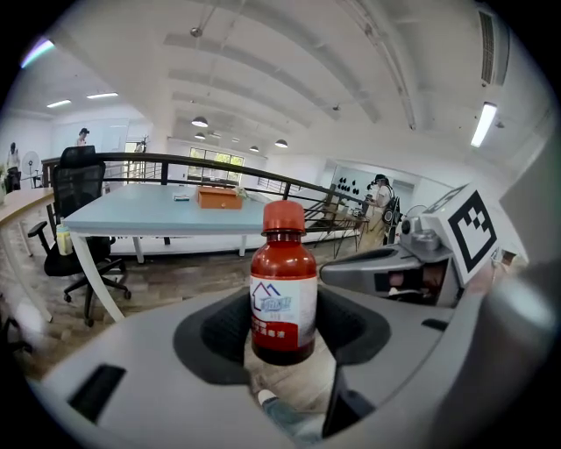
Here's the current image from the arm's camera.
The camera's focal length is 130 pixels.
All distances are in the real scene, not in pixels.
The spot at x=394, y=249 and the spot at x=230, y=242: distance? roughly 170.0cm
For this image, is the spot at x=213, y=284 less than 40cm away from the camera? no
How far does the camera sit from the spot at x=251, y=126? roughly 503.7cm
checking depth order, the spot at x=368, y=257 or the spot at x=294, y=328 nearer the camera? the spot at x=294, y=328
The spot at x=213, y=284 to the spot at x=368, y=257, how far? roughly 125.1cm
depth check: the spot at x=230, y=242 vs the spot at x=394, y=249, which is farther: the spot at x=230, y=242
